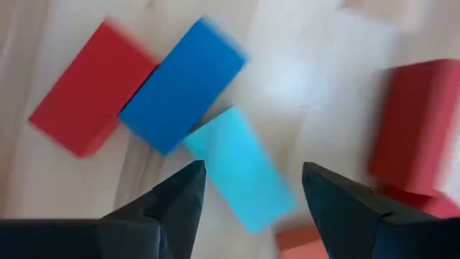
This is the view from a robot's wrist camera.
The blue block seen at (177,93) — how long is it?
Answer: I'd guess 0.059 m.
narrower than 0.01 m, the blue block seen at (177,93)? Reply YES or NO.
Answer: NO
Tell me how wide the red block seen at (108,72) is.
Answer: I'd estimate 0.029 m.
